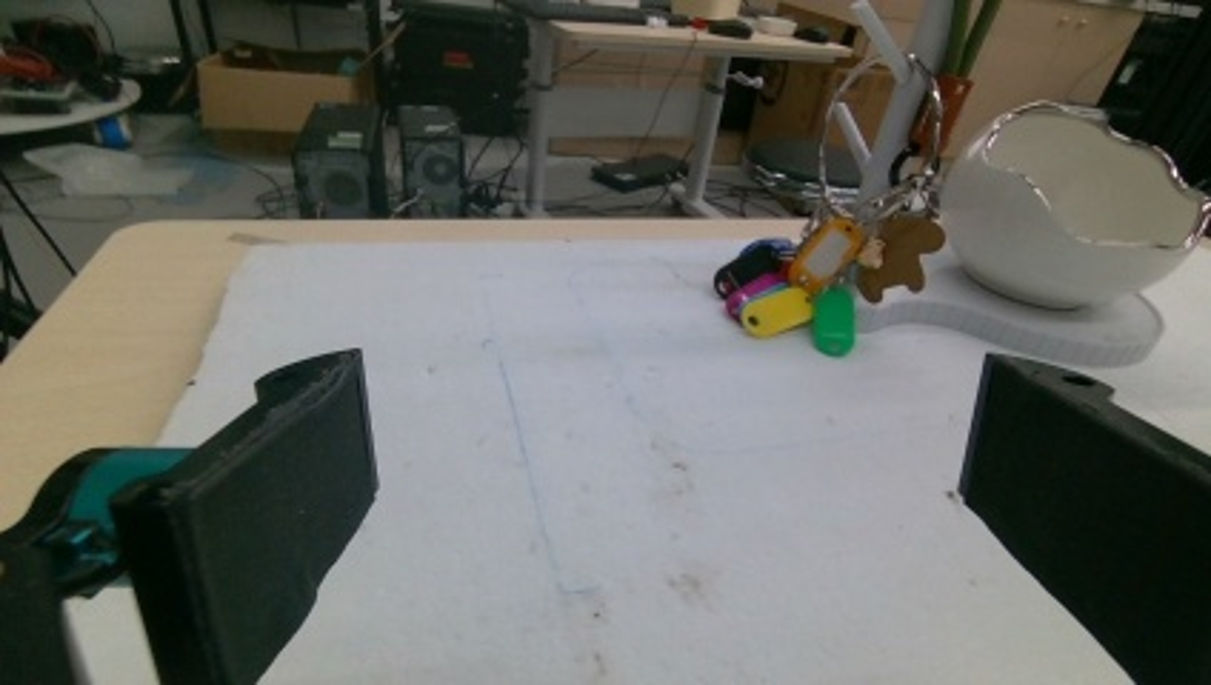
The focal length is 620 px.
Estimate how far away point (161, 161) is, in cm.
209.1
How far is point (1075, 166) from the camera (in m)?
0.407
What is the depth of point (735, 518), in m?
0.234
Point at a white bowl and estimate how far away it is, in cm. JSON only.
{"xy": [1121, 212], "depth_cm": 39.5}
